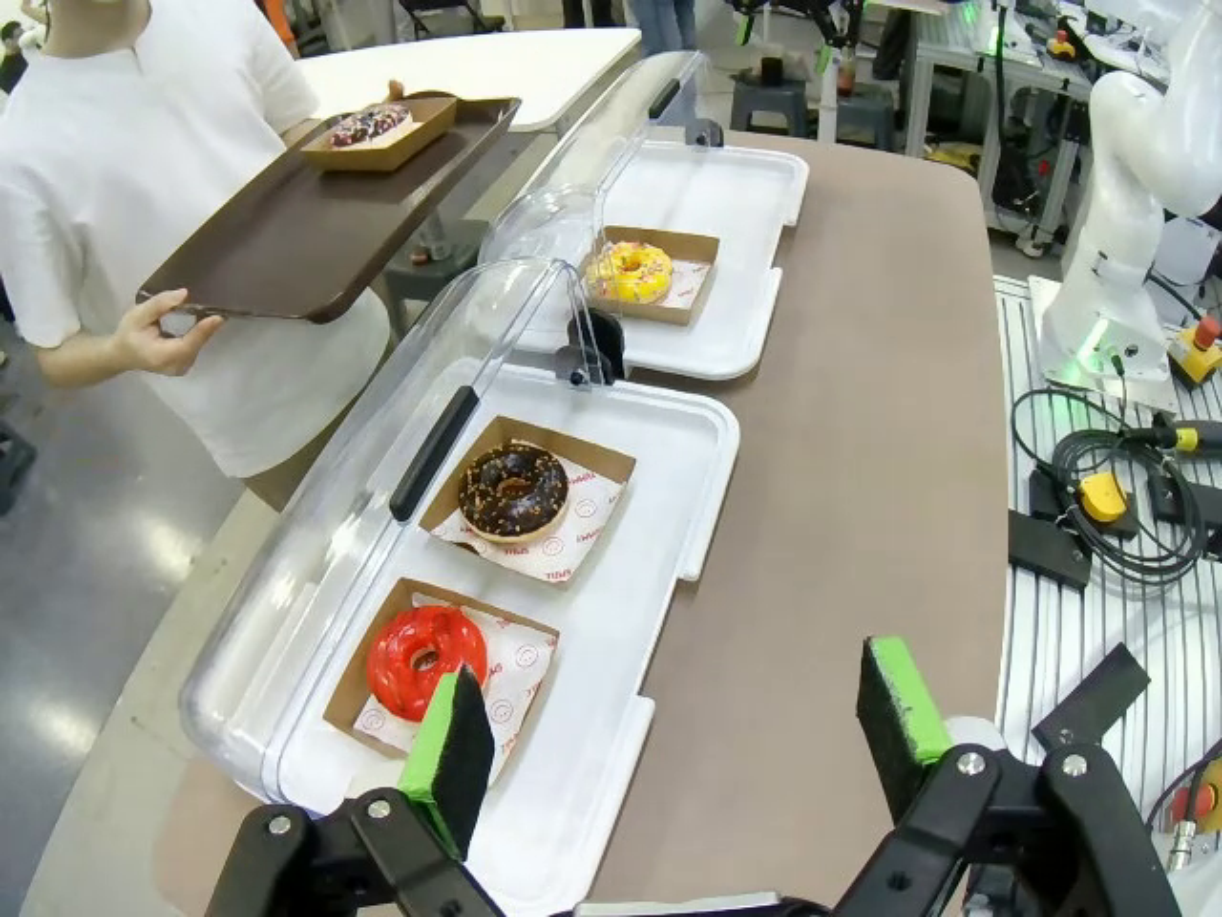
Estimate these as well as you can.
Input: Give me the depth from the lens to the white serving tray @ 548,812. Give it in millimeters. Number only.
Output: 430
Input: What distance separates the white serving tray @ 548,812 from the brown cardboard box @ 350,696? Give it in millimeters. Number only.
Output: 172
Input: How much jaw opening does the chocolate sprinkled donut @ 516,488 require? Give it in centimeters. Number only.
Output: 9
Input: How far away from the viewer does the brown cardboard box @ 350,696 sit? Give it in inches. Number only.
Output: 19
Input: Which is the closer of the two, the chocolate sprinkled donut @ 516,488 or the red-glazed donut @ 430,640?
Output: red-glazed donut
